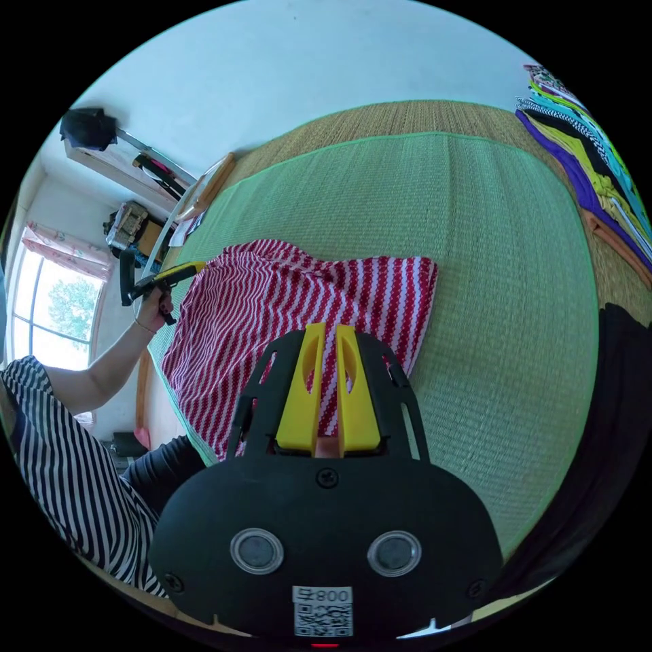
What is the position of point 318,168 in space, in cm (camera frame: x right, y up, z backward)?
(-2.3, 39.4, -36.5)

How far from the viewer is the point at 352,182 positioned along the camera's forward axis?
0.30 meters

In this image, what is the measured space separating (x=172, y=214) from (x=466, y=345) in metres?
1.54

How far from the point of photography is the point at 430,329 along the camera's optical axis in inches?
7.51

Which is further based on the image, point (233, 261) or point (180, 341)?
point (180, 341)

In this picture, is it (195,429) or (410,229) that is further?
(195,429)

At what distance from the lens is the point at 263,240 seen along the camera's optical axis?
37.7 centimetres

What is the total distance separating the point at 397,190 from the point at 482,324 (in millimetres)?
246

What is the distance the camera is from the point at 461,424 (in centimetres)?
15.2

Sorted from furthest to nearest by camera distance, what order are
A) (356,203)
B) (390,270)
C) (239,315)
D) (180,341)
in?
(180,341), (239,315), (356,203), (390,270)

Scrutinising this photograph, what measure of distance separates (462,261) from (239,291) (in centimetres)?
38.5

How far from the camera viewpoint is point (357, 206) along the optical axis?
0.932 feet

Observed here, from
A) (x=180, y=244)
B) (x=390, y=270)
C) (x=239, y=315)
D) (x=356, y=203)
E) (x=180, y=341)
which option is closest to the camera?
(x=390, y=270)

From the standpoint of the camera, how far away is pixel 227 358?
312 mm

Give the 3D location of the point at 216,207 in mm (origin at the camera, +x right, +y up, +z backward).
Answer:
(-482, 529, -639)

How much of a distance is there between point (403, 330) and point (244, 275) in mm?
321

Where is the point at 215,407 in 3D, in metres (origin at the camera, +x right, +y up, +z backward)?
(-0.210, -0.147, -0.303)

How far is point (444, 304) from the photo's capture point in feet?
0.62

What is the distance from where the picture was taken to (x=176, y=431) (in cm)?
164.2

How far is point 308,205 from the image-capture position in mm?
344

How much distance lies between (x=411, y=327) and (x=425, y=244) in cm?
11.4

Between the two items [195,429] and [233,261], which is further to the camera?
[233,261]

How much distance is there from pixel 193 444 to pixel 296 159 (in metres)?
0.81
